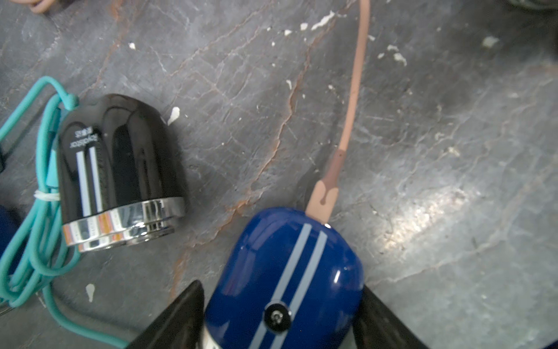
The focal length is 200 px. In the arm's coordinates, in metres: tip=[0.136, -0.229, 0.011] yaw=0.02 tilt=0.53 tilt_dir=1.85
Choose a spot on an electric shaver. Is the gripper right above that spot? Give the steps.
Electric shaver: at (287, 259)
Going straight down, the gripper lands at: (277, 287)
Offset right in the picture ≈ 0.006 m
Offset up in the picture ≈ 0.020 m
Picture right, in the arm's axes = (cos(yaw), sin(yaw)) = (cos(0.02), sin(0.02)) = (1.000, 0.020)
Picture up, in the arm's axes = (-sin(yaw), cos(yaw)) = (-0.020, 1.000)
Move = offset right * picture right + offset up * picture up = 0.006 * (1.000, 0.020) + 0.020 * (-0.020, 1.000) = (0.006, 0.020) m
New position = tip + move = (0.136, -0.229) + (0.006, 0.020) = (0.142, -0.209) m
Length of the move = sqrt(0.006^2 + 0.020^2) = 0.021 m
Lined up (within 0.02 m)? 0.021 >= 0.02, so no
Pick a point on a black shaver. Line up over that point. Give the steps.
Black shaver: at (121, 169)
Going straight down, the gripper lands at: (277, 287)
Offset right in the picture ≈ -0.068 m
Offset up in the picture ≈ 0.053 m
Picture right, in the arm's axes = (cos(yaw), sin(yaw)) = (cos(0.02), sin(0.02)) = (1.000, 0.020)
Picture up, in the arm's axes = (-sin(yaw), cos(yaw)) = (-0.020, 1.000)
Move = offset right * picture right + offset up * picture up = -0.068 * (1.000, 0.020) + 0.053 * (-0.020, 1.000) = (-0.069, 0.052) m
New position = tip + move = (0.136, -0.229) + (-0.069, 0.052) = (0.067, -0.177) m
Length of the move = sqrt((-0.069)^2 + 0.052^2) = 0.086 m
Lined up already (within 0.02 m)? 0.086 >= 0.02, so no
